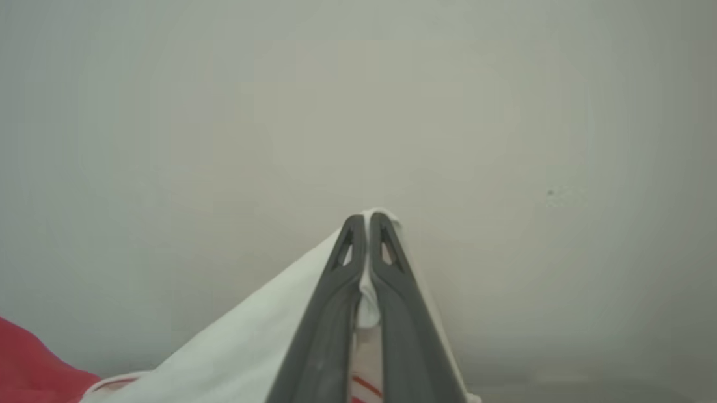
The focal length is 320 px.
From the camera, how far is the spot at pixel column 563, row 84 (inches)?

14.1 inches

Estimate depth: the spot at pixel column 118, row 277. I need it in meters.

0.580 meters

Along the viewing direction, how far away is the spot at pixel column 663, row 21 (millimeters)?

315 millimeters

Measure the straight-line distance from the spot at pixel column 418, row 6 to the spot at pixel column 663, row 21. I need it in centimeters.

27.0 centimeters

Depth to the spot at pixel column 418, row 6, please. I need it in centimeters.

36.3 centimeters

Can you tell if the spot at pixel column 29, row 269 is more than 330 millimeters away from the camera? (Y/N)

Y

